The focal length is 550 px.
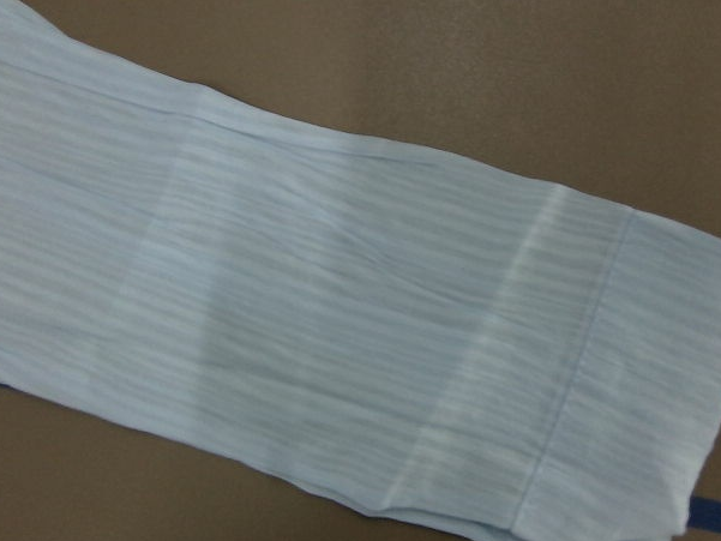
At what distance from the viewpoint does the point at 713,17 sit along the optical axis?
189 mm

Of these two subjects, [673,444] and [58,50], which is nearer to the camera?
[673,444]

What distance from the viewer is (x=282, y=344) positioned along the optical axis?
189 millimetres

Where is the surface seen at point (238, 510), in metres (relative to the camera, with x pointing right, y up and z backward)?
(-0.041, -0.080, -0.186)

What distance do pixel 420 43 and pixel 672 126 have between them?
3.59 inches

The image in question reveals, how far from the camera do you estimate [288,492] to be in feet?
0.609

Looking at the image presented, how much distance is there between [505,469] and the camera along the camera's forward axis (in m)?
0.180

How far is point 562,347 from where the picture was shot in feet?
0.602

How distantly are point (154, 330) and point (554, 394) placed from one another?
137 mm

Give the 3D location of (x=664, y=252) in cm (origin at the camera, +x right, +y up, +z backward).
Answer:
(10.1, 0.6, -18.3)

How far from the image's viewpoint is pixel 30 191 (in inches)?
7.86

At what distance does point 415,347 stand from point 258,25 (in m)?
0.127

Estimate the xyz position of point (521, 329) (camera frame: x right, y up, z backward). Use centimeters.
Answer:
(5.4, -2.0, -18.5)

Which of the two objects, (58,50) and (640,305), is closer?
(640,305)

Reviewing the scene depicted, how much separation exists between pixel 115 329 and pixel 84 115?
7.8cm

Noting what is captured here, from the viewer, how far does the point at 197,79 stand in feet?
0.654

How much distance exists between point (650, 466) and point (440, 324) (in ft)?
0.265

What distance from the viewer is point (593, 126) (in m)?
0.189

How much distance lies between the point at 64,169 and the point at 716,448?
242 millimetres

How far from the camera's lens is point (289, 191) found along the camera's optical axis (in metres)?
0.194
